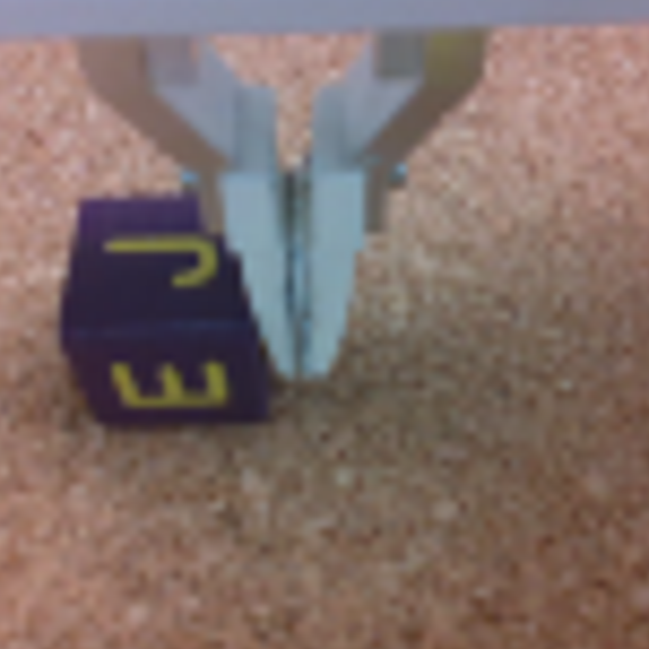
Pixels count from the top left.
Q: What's the depth to the purple block located at <160, 324>? Reply in plain English.
A: The distance between the lens and the purple block located at <160, 324> is 23.9 centimetres.
Q: Is the spot at pixel <56, 618> nearer to the camera than the spot at pixel <454, 307>, or the other way round? Reply in plain English.
A: The spot at pixel <454, 307> and the spot at pixel <56, 618> differ in depth, and the closer of them is the spot at pixel <56, 618>.
Q: is the camera less than 42 centimetres away from the spot at pixel <419, 298>
A: yep
Q: How far from the camera would you say the spot at pixel <488, 333> is? Reply in plain English.
A: As far as I can tell, the spot at pixel <488, 333> is 20.2 centimetres from the camera.
Q: distance camera the spot at pixel <402, 566>
Reply in plain English.
A: From the viewpoint of this photo, the spot at pixel <402, 566> is 17.1 centimetres away.
Q: how far away is the spot at pixel <12, 168> from the camera in this shot
Reply in plain English.
A: In this image, the depth of the spot at pixel <12, 168> is roughly 23.7 centimetres.
